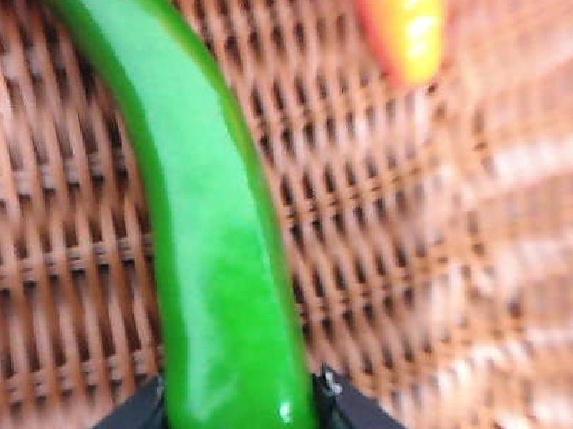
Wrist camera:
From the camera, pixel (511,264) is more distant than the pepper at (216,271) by 5.6cm.
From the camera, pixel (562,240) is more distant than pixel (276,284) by 4.0cm.
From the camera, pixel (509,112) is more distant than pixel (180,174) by 4.3cm.
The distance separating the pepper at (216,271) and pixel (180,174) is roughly 1.9cm.
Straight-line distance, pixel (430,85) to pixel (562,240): 4.8cm.
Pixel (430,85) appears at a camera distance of 16.5cm.
